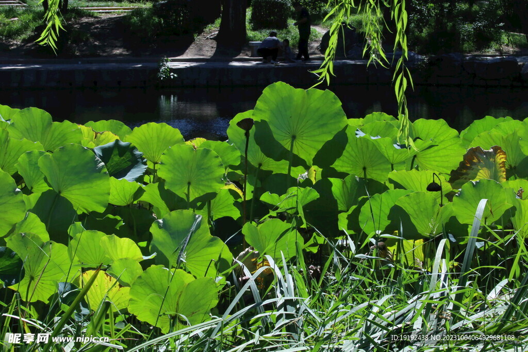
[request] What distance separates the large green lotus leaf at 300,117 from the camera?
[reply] 15.4 feet
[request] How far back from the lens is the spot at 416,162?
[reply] 16.0 feet
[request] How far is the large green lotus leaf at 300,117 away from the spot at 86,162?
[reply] 3.9 feet
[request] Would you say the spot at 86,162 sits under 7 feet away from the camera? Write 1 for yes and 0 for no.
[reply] 0
